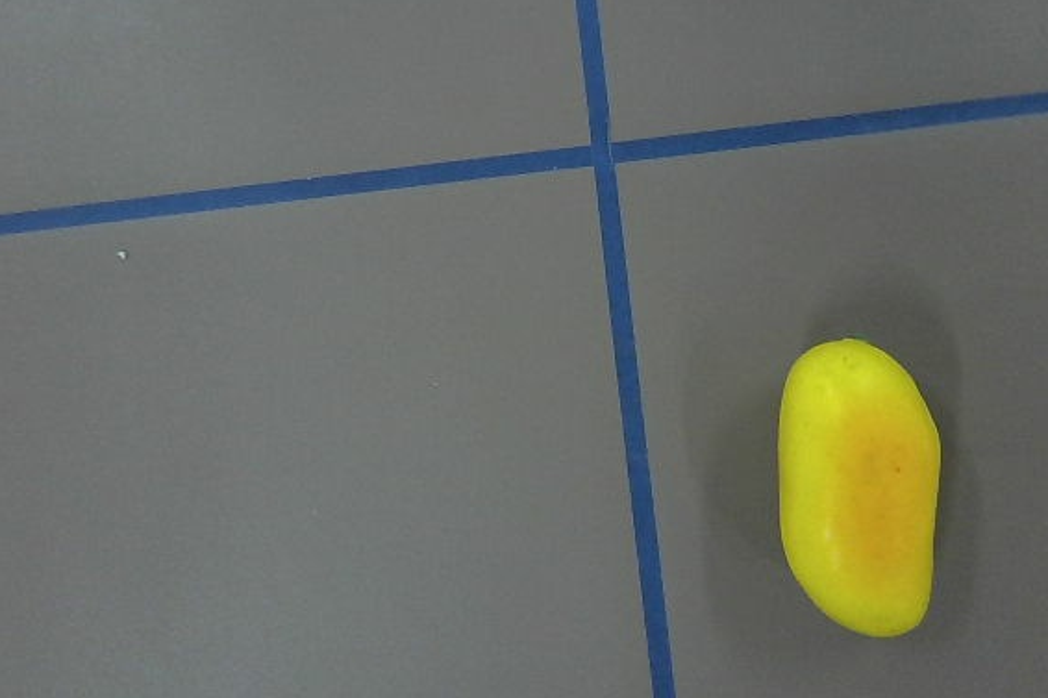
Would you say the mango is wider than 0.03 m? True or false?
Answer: True.
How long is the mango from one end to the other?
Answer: Approx. 0.115 m.
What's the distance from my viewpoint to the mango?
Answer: Approx. 0.326 m.
